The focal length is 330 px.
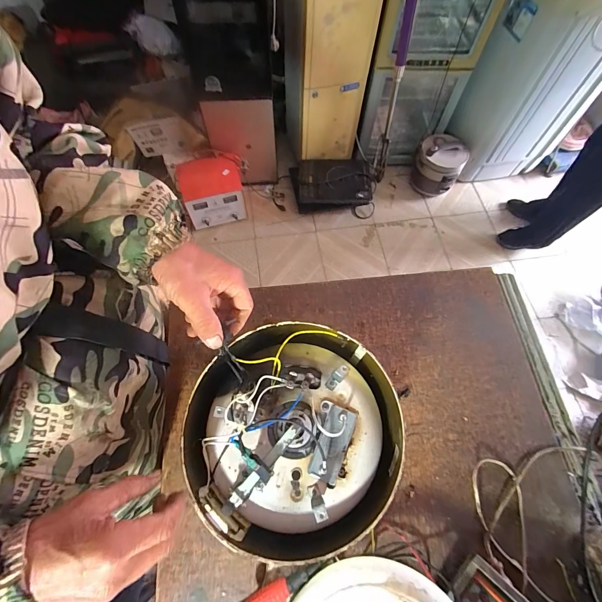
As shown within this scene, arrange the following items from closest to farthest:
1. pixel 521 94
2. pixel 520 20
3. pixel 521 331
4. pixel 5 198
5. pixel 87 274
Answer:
pixel 5 198 < pixel 87 274 < pixel 521 331 < pixel 520 20 < pixel 521 94

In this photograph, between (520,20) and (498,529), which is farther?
(520,20)

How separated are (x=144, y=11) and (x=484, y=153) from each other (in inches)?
62.36

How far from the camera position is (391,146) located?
64.71 inches

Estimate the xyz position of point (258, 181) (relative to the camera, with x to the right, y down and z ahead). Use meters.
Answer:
(-0.198, -0.564, 1.548)

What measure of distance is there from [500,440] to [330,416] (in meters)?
0.30

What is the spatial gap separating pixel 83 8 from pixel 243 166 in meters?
0.89

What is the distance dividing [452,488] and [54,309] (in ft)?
1.78

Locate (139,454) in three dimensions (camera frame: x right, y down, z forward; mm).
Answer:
(-197, 187, 401)

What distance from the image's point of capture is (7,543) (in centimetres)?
24.9

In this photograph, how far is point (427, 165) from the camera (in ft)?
4.80

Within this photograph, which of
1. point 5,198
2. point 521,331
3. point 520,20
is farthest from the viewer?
point 520,20

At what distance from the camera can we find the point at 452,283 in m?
0.59

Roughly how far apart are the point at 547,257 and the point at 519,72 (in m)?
0.77

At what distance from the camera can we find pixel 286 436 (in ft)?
1.19

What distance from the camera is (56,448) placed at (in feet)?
0.99

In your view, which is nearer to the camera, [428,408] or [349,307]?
[428,408]

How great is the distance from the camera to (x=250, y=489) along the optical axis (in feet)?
1.14

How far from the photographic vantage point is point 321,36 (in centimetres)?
109.6

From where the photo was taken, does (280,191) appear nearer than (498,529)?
No

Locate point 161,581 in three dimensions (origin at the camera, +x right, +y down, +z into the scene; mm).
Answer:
(-181, 365, 428)

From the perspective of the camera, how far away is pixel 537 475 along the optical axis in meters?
0.47

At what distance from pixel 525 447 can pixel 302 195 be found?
1309 mm
